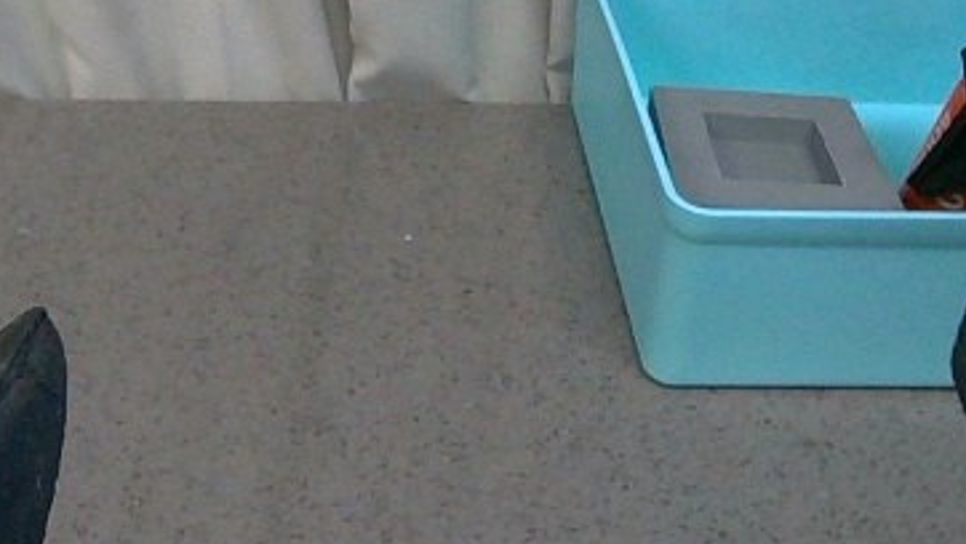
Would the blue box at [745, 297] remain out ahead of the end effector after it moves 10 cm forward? yep
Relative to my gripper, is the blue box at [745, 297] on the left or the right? right
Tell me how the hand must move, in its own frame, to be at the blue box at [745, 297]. right by 12.4 cm / down by 18.9 cm / forward by 24.3 cm
